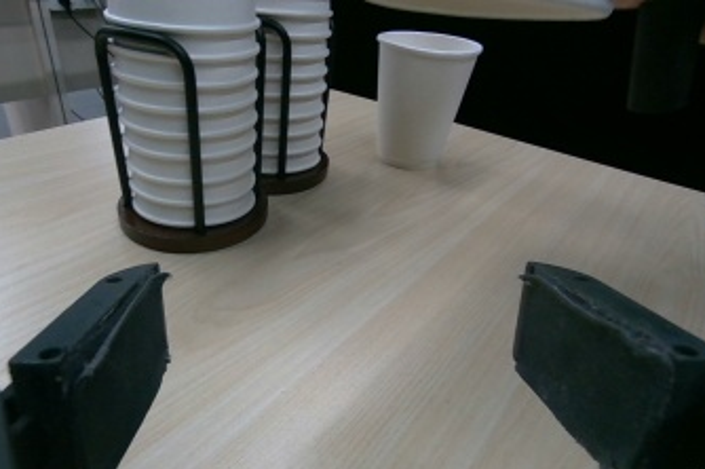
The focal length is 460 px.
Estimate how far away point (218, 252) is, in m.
0.30
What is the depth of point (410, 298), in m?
0.27
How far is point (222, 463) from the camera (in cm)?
18.2
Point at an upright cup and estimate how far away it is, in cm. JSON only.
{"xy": [423, 96], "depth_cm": 37.6}
